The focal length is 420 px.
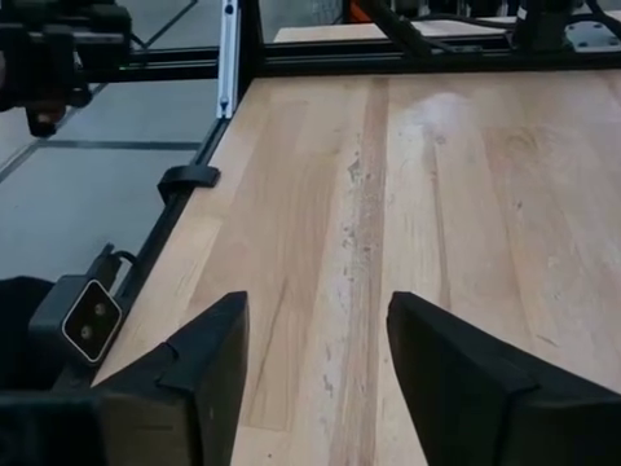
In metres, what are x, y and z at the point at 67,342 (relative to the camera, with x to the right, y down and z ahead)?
(-0.148, 0.066, 0.241)

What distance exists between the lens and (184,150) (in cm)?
212.6

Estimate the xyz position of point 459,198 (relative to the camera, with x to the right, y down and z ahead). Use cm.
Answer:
(12.8, -3.0, 37.1)

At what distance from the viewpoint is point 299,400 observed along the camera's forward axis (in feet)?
0.820

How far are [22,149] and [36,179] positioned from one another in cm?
41.6

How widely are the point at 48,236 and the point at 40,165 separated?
65.0 cm

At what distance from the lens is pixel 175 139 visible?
2.207m

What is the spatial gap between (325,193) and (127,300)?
0.194 m

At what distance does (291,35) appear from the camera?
663 millimetres

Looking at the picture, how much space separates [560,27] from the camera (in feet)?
1.647

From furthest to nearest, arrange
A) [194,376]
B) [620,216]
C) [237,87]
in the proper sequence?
[237,87]
[620,216]
[194,376]

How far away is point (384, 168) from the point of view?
0.409 meters

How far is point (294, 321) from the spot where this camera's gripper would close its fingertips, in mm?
186

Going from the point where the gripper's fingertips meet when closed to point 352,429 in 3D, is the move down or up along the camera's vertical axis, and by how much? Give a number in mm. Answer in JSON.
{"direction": "down", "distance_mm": 91}

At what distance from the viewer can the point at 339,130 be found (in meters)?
0.465

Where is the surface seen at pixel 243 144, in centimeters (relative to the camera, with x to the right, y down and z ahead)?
(-7.5, -9.8, 45.9)

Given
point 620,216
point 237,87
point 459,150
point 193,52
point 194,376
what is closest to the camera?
point 194,376

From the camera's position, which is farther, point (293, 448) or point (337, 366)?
point (337, 366)

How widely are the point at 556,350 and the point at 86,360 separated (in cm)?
29.4

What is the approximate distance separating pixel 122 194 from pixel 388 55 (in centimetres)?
166.2

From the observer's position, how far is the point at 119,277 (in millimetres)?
329

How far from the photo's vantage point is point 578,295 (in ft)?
0.960

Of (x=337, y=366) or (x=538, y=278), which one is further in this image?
(x=538, y=278)

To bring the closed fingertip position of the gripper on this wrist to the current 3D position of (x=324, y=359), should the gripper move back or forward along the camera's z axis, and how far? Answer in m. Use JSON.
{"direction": "forward", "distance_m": 0.159}

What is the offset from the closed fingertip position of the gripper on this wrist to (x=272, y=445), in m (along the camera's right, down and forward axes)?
(-0.023, 0.100, 0.122)

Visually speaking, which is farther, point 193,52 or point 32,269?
point 32,269

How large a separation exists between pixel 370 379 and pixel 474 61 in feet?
1.441
